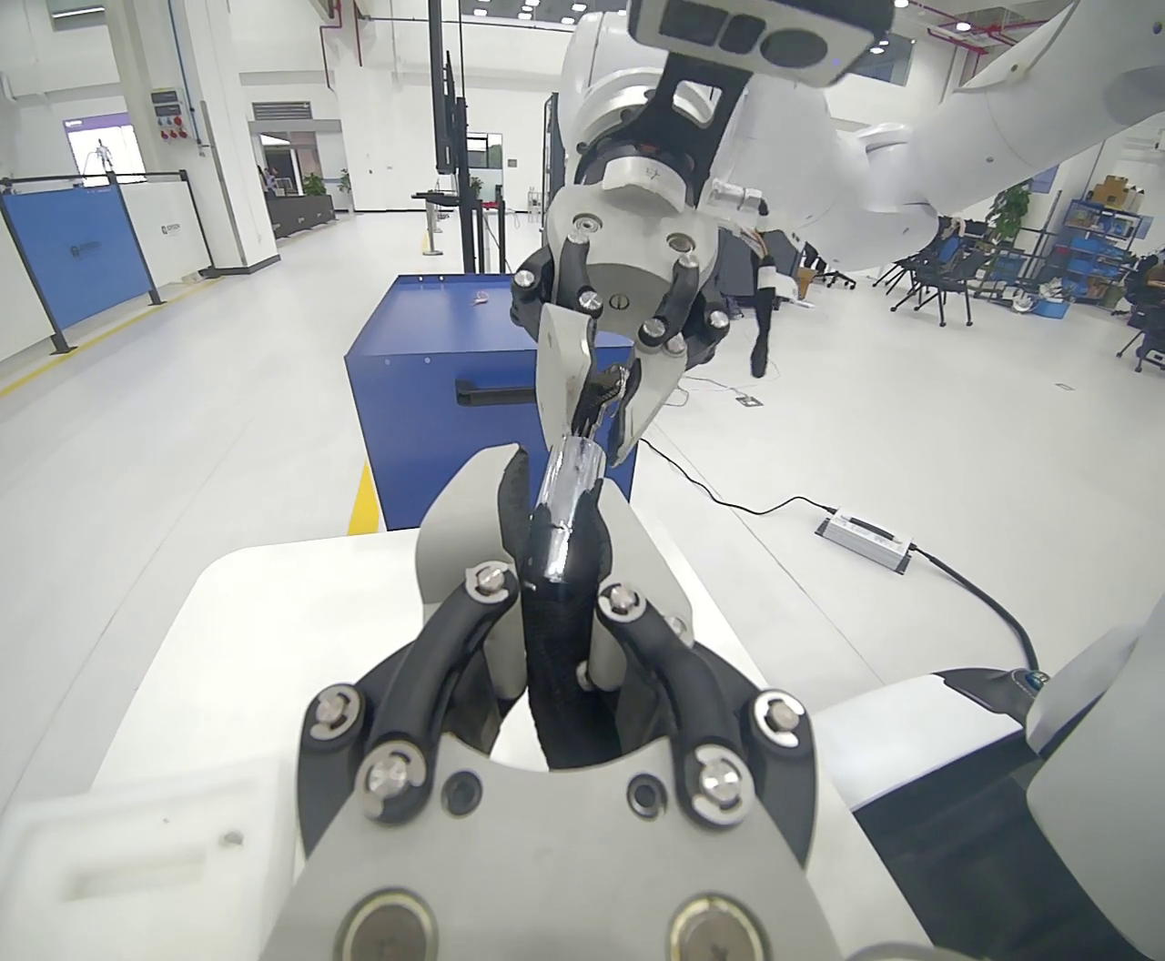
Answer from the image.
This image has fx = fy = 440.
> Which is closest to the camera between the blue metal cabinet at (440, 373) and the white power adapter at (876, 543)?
The blue metal cabinet is nearer.
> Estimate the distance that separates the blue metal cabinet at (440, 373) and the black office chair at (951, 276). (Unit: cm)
Roughly 602.4 centimeters in a straight line.
